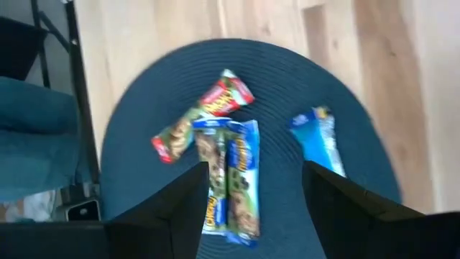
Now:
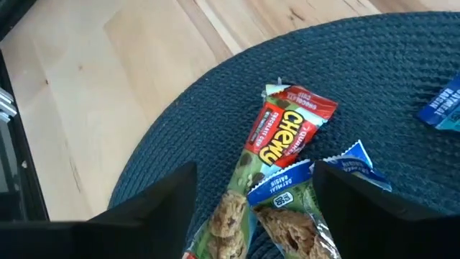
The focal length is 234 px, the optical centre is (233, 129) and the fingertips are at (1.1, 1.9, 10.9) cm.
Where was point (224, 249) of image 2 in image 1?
[173, 141]
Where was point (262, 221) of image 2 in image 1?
[195, 137]
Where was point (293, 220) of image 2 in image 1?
[209, 142]
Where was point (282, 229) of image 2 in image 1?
[202, 144]
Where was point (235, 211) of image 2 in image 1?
[183, 127]
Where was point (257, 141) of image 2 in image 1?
[207, 98]
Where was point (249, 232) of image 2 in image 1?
[188, 139]
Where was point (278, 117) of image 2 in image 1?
[221, 91]
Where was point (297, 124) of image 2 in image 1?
[229, 99]
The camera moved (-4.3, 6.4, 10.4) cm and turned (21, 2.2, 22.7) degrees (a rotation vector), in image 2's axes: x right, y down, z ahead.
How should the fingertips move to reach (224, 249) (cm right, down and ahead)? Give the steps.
Match in image 1: (173, 141)
Lens distortion: small
Corrected for the turn = (173, 141) rotated by (-21, -2.2, -22.7) degrees = (185, 259)
Shift in x = 185 - 224 = -39 px
Pixels from centre = 185 - 233 = -48 px
Depth = (focal length * move right - pixels from centre * move ahead) / shift = (234 * (-4.3) - (-48) * 10.4) / (-39) = (-1006.2 - (-499.2)) / (-39) = -507 / (-39) = 13.0 cm
Right of the camera = (x - centre x) * depth / focal length = (224 - 233) * 13.0 / 234 = -0.5 cm
Down from the camera = (y - centre y) * depth / focal length = (249 - 129) * 13.0 / 234 = 6.7 cm
Offset = (right, down, depth) - fingertips = (-0.5, 6.7, 13.0) - (1.1, 1.9, 10.9) = (-1.6, 4.8, 2.1) cm
Is that point where the fingertips would close? no
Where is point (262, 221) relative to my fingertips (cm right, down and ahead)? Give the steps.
Match in image 1: (195, 137)
Lens distortion: small
Corrected for the turn = (195, 137) rotated by (-21, -2.2, -22.7) degrees = (207, 244)
Shift in x = 207 - 262 = -55 px
Pixels from centre = 207 - 233 = -26 px
Depth = (focal length * move right - pixels from centre * move ahead) / shift = (234 * (-4.3) - (-26) * 10.4) / (-55) = (-1006.2 - (-270.4)) / (-55) = -735.8 / (-55) = 13.4 cm
Right of the camera = (x - centre x) * depth / focal length = (262 - 233) * 13.4 / 234 = 1.7 cm
Down from the camera = (y - centre y) * depth / focal length = (221 - 129) * 13.4 / 234 = 5.3 cm
Offset = (right, down, depth) - fingertips = (1.7, 5.3, 13.4) - (1.1, 1.9, 10.9) = (0.6, 3.4, 2.5) cm
Is that point where the fingertips would close? no
